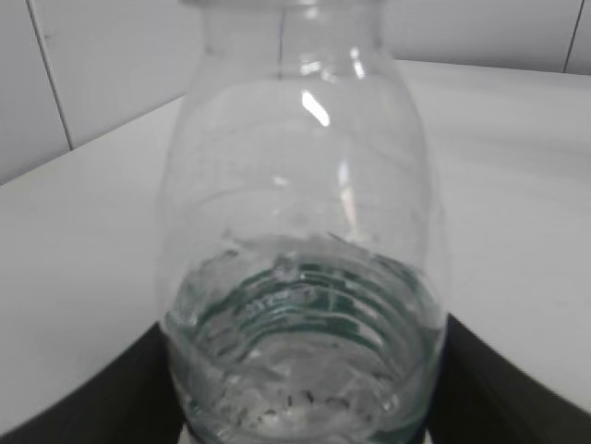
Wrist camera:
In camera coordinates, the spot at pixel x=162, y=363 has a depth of 93 mm.
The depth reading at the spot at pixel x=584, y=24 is 540 mm.
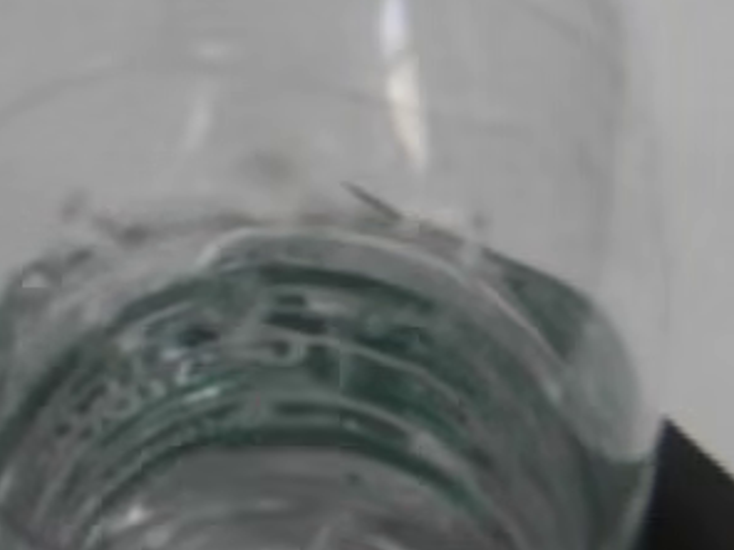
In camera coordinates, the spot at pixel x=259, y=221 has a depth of 270 mm.
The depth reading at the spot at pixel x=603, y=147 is 293 mm.
